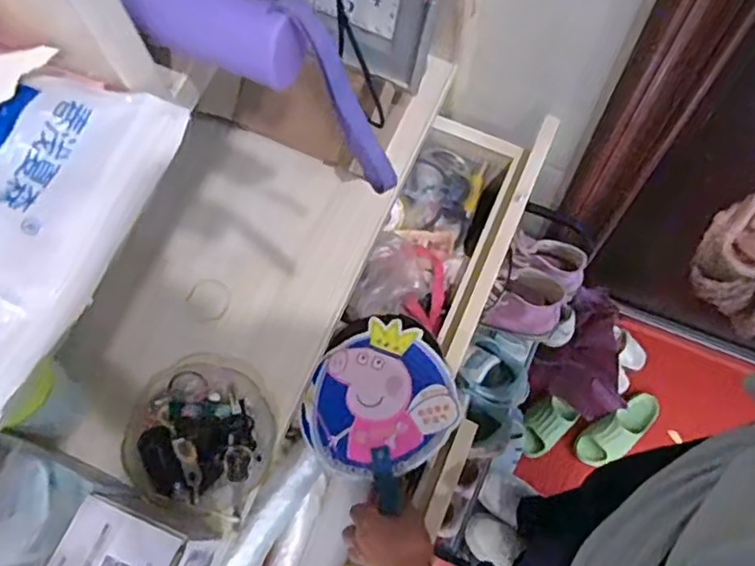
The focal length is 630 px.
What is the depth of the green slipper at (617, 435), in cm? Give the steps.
Opposite edges: (578, 460), (659, 405)
Real size across the view ≈ 25.6 cm
Size in the image = sqrt((659 - 578)^2 + (460 - 405)^2) = 98 px
Distance = focal length * real size / size in the image = 630 * 25.6 / 98 = 164.6 cm
